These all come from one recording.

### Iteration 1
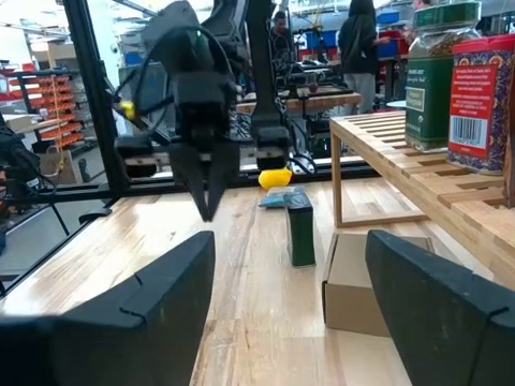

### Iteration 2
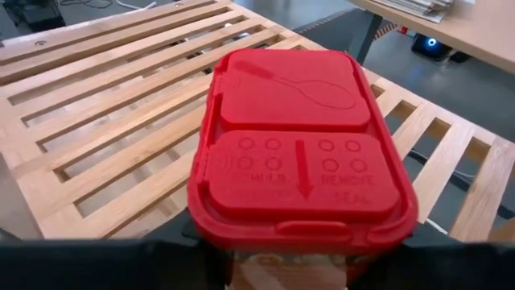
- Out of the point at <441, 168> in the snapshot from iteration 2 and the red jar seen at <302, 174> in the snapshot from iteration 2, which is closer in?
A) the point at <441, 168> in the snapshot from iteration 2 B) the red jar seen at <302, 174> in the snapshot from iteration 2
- B)
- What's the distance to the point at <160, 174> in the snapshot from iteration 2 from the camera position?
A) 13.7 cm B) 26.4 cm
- A)

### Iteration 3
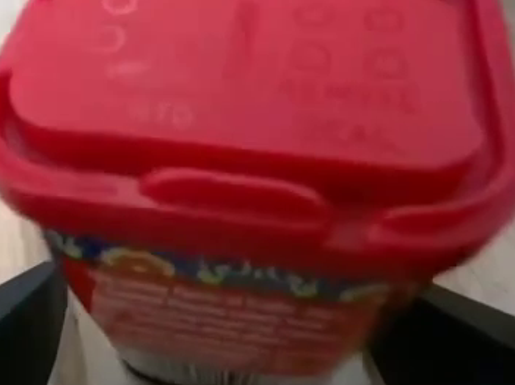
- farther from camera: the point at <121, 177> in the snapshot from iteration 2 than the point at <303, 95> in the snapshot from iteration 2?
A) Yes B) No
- A)
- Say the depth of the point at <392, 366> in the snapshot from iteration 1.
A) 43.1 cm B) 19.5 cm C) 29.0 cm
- C)

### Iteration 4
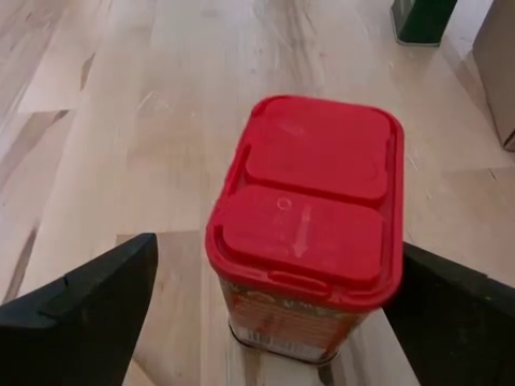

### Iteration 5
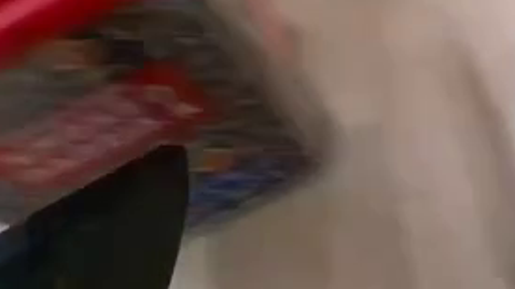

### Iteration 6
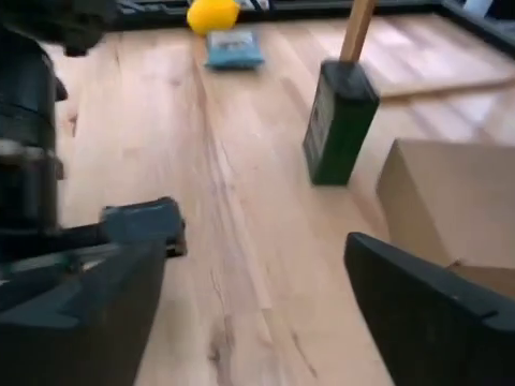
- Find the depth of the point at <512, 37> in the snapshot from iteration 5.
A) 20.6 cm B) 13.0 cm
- B)
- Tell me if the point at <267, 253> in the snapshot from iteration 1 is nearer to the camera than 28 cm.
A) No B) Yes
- A)
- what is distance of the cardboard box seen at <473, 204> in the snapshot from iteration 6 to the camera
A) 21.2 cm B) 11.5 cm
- A)
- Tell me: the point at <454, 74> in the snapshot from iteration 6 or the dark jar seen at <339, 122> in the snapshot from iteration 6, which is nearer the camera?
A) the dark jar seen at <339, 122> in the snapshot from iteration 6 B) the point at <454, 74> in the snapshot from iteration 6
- A)
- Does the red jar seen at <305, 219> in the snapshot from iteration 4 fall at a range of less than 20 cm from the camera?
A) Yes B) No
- A)
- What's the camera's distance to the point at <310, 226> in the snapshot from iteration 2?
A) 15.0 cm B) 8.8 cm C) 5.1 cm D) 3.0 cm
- C)
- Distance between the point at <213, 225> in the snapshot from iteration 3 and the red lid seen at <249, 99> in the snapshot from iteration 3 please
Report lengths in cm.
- 1.4 cm
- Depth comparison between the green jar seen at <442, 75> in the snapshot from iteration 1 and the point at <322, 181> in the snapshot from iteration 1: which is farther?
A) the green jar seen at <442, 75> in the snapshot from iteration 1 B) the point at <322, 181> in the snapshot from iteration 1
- B)
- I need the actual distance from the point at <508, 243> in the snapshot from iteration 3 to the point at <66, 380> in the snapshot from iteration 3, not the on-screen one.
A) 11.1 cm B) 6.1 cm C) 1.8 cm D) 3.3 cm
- A)
